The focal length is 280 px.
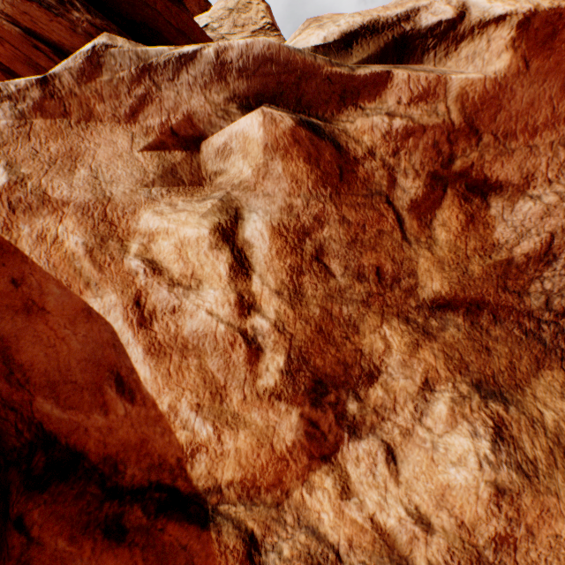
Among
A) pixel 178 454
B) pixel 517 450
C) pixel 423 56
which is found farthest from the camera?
pixel 423 56

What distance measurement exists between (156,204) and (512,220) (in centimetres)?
521

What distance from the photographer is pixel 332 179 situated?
3.92 meters

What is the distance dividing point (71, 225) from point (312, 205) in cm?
323

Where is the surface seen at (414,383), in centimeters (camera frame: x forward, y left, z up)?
(393, -184, -141)

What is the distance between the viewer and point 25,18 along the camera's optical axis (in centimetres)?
693

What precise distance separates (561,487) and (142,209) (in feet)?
22.6

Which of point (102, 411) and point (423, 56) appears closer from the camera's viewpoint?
point (102, 411)

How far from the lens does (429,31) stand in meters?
4.01

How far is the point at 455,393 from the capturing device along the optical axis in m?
3.93

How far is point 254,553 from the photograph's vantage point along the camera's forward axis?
3.42 m

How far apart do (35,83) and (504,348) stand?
26.4 feet

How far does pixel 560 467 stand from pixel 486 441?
1179mm

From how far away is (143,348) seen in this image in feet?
12.0

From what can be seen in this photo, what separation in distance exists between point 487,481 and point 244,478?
10.3ft

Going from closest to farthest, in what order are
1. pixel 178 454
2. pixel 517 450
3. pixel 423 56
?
pixel 178 454
pixel 517 450
pixel 423 56

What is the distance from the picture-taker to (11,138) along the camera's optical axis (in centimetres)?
397

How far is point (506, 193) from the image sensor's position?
4133 mm

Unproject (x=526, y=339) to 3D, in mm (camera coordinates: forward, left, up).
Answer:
(4340, -3750, -875)

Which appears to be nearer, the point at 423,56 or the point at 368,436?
the point at 368,436

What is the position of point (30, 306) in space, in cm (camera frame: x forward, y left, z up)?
(367, 328, -32)

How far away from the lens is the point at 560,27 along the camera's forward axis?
346 centimetres

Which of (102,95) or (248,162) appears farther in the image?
(102,95)
